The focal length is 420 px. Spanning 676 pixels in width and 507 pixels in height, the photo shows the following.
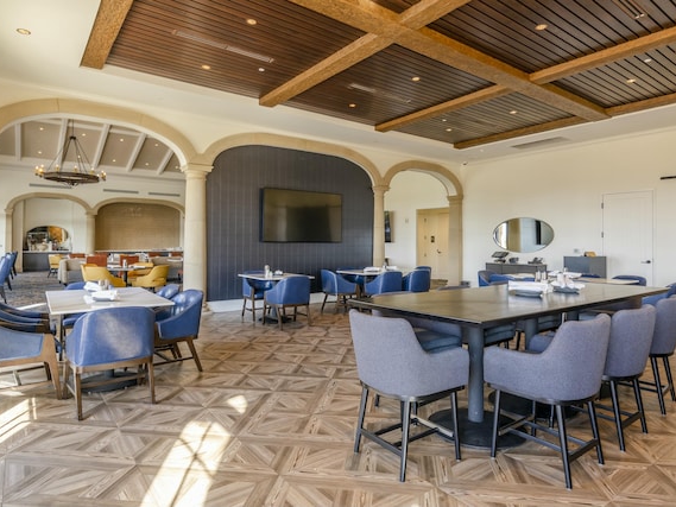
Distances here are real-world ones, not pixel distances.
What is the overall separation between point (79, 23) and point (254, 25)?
1.77 metres

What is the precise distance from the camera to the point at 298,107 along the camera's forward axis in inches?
285

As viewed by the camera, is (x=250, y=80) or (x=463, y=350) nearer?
(x=463, y=350)

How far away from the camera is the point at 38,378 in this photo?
4.09m

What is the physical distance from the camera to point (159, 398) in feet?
11.8

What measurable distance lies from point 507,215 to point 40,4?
981 centimetres

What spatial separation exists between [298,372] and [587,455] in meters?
2.61

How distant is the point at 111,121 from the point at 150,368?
15.9 ft

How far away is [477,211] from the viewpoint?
11332 millimetres

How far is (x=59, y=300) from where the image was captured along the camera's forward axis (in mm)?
3930

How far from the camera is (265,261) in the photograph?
27.8 feet

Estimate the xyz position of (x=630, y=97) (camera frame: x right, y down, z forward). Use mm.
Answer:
(4664, -2482, 6650)

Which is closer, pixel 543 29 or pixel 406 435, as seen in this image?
pixel 406 435

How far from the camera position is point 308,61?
5.34m

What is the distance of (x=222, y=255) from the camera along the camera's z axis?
7.93 meters

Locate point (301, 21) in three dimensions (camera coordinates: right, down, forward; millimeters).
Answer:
(-382, -2413, 4398)

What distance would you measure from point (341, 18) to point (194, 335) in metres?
3.37

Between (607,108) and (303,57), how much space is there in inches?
214

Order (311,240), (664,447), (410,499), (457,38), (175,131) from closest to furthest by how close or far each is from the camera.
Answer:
(410,499) → (664,447) → (457,38) → (175,131) → (311,240)

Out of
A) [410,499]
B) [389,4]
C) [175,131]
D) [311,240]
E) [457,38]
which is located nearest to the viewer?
[410,499]

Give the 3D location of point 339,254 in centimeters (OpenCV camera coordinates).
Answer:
(3, 3, 964)

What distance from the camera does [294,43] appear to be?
4868 mm

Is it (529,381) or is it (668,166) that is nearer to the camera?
(529,381)
